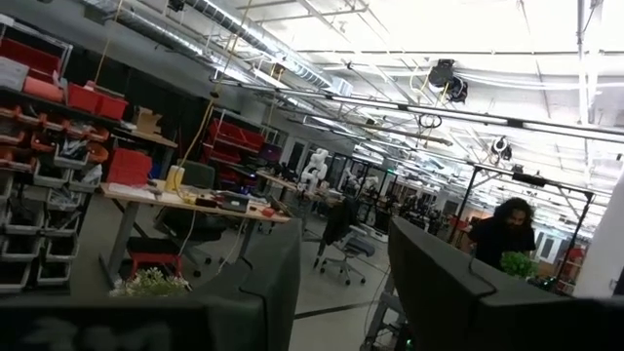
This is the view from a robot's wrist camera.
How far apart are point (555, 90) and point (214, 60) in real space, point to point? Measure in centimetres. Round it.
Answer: 481 cm
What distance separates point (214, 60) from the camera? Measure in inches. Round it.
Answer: 201 in
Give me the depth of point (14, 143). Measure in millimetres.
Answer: 1680 mm
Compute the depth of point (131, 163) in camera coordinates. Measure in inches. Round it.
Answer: 89 in
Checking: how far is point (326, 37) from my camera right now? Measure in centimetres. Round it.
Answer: 448 cm
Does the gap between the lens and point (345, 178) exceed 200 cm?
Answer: Yes
